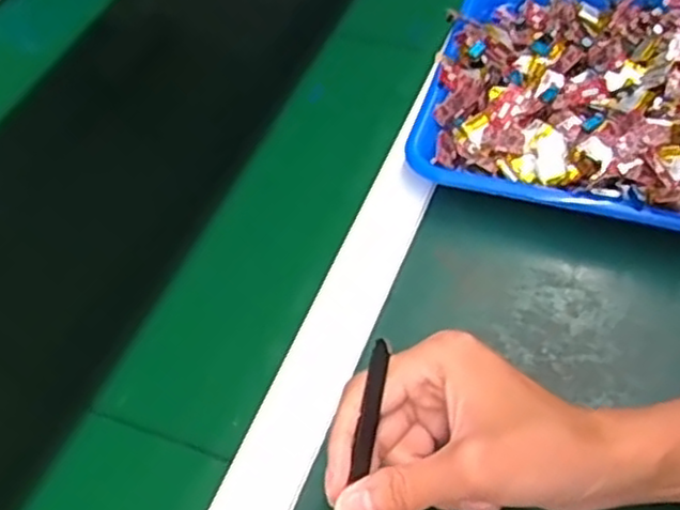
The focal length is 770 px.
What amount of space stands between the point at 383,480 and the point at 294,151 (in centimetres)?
29.7

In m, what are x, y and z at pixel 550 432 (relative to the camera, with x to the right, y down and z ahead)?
(0.088, 0.075, 0.316)

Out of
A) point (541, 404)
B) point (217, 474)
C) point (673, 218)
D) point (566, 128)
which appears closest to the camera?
point (541, 404)

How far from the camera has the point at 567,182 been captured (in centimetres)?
48.8

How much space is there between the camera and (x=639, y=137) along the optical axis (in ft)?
1.551

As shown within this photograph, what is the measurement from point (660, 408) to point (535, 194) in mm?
182

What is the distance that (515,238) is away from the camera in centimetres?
48.9

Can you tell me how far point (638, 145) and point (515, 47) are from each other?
140mm

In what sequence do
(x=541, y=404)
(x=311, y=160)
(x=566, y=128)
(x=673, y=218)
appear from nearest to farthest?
(x=541, y=404) → (x=673, y=218) → (x=566, y=128) → (x=311, y=160)

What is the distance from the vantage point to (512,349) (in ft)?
1.464

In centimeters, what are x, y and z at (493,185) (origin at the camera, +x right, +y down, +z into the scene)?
(9.9, -4.5, 49.3)

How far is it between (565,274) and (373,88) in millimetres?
215

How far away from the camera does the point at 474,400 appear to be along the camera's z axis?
323 millimetres

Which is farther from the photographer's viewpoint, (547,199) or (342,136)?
(342,136)

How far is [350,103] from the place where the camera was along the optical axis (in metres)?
0.583

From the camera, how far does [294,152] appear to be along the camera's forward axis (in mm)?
562

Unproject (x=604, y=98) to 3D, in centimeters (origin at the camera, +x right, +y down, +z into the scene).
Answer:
(18.1, -10.6, 52.2)

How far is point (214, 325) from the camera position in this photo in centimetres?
48.1

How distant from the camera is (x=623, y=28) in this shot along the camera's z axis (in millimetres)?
581

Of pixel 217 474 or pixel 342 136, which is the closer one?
pixel 217 474

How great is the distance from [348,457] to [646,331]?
0.715 feet

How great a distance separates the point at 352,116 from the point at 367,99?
1.9 centimetres

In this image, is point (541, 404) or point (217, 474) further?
point (217, 474)
